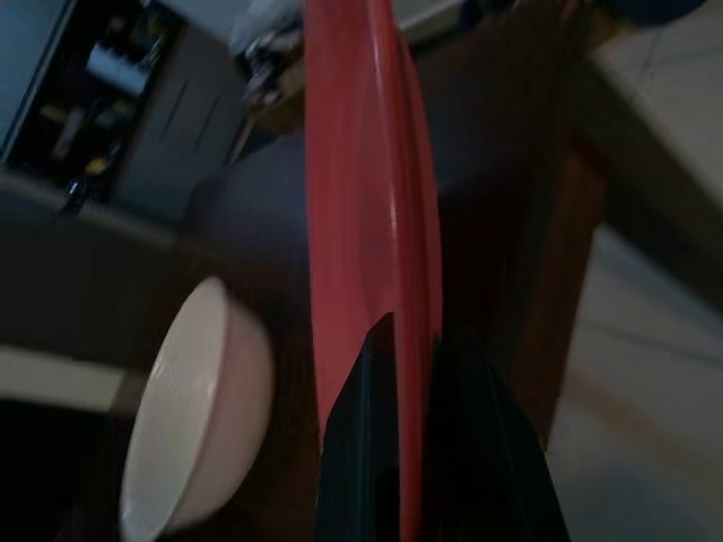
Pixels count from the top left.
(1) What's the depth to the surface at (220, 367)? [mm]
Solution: 220 millimeters
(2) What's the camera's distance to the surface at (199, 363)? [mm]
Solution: 332 millimeters
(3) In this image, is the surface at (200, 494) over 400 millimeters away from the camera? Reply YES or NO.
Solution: NO
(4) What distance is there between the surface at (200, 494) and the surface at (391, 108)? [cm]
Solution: 21.6 centimeters
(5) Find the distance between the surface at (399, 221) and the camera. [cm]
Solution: 7.0 centimeters
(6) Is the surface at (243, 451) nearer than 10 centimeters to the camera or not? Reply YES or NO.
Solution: NO
